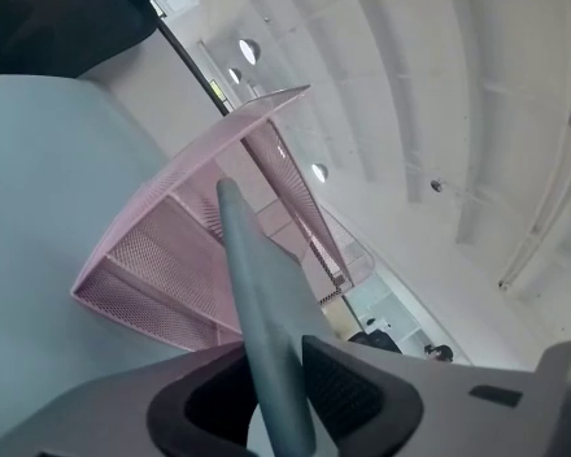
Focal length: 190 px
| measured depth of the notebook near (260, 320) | 9.1 centimetres |
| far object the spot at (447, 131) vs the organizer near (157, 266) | the spot at (447, 131) |
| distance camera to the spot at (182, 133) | 54.9 centimetres |
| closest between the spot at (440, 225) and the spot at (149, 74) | the spot at (149, 74) |
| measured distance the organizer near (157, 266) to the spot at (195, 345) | 15.1 centimetres |
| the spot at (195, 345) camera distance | 23.6 centimetres |
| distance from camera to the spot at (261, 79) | 485.7 centimetres |
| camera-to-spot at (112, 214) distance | 23.8 centimetres |
